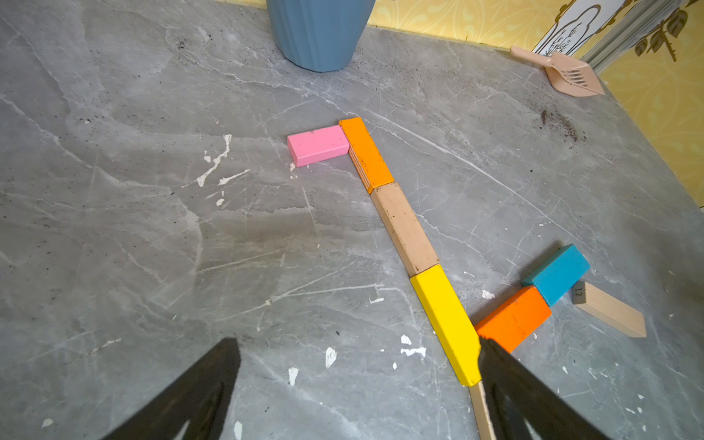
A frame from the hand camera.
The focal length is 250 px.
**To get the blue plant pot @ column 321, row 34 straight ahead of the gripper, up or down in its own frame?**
up

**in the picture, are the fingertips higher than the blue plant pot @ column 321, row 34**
no

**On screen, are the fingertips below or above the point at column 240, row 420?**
above

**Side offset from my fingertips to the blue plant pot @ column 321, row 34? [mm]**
36 mm to the left

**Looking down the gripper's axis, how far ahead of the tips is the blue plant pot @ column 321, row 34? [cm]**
26.1 cm

